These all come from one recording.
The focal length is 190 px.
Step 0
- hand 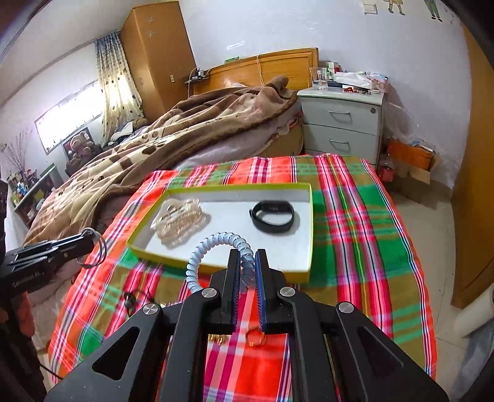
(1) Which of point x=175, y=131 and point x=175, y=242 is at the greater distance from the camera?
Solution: point x=175, y=131
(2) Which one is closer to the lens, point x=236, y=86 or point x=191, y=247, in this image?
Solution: point x=191, y=247
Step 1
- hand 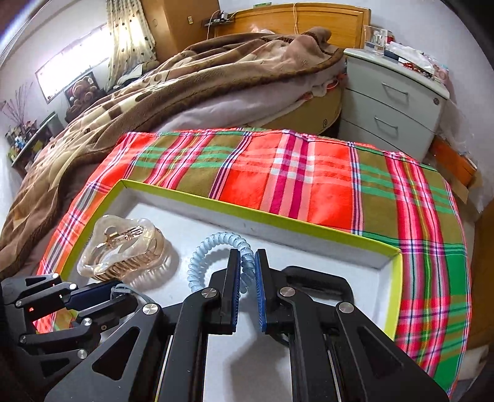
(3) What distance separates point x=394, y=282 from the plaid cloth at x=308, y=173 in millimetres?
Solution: 128
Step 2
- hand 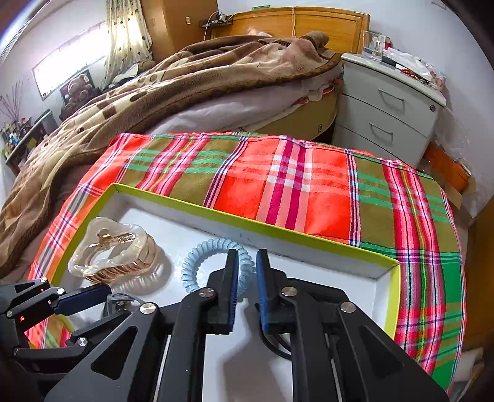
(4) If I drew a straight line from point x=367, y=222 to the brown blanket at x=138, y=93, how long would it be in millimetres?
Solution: 820
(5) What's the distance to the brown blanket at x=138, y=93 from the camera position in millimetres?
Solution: 563
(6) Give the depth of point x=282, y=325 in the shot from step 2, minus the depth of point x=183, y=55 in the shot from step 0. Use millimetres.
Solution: -1467
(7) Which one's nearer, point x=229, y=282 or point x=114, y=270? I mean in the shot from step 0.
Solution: point x=229, y=282
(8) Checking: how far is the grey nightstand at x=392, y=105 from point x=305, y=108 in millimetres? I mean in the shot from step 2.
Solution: 320
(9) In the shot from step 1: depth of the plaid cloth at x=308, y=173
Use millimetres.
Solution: 180
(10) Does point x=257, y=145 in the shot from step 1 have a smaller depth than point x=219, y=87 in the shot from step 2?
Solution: Yes.
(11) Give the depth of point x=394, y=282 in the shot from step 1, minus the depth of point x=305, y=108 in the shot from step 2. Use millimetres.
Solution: -470
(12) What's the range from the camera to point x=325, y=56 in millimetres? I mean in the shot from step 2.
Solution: 504
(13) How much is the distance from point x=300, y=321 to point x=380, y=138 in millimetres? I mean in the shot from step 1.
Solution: 759
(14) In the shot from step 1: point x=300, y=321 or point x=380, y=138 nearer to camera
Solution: point x=300, y=321
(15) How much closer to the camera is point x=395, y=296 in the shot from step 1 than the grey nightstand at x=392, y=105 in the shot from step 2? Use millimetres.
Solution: 345
